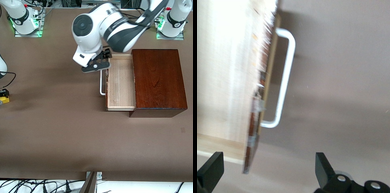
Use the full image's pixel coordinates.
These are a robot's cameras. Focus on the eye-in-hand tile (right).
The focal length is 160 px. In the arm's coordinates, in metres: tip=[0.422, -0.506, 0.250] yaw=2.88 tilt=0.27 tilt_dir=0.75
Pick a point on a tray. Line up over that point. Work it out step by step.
Tray: pixel (206, 72)
Going straight down, the gripper lands at: (289, 91)
Error right in the picture ≈ -0.149 m
Error up in the picture ≈ 0.068 m
Picture right, in the arm's axes = (cos(yaw), sin(yaw)) = (cos(2.88), sin(2.88)) = (-0.966, 0.259)
Picture up, in the arm's axes = (-sin(yaw), cos(yaw)) = (-0.259, -0.966)
Move = error right × picture right + error up × picture up = -0.149 × (-0.966, 0.259) + 0.068 × (-0.259, -0.966) = (0.126, -0.104) m
Target = tip + move = (0.422, -0.506) + (0.126, -0.104) = (0.548, -0.610) m
Length of the move = √(0.126² + (-0.104)²) = 0.163 m
Lined up before the move (within 0.02 m)? 0.163 ≥ 0.02, so no
